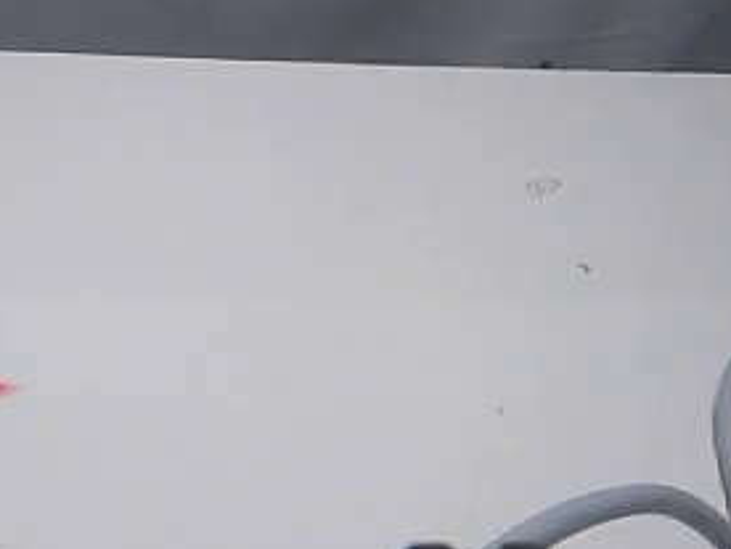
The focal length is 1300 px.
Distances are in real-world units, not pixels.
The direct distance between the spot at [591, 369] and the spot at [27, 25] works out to 0.645 meters.
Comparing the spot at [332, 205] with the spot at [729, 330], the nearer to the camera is the spot at [729, 330].
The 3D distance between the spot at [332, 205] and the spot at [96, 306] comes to 0.117 meters.
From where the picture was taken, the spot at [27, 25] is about 0.974 meters away.
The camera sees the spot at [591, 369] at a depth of 0.456 meters.
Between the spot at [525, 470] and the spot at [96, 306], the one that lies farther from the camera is the spot at [96, 306].
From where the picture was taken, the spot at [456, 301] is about 0.496 meters away.
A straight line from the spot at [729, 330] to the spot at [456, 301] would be 0.103 meters long.
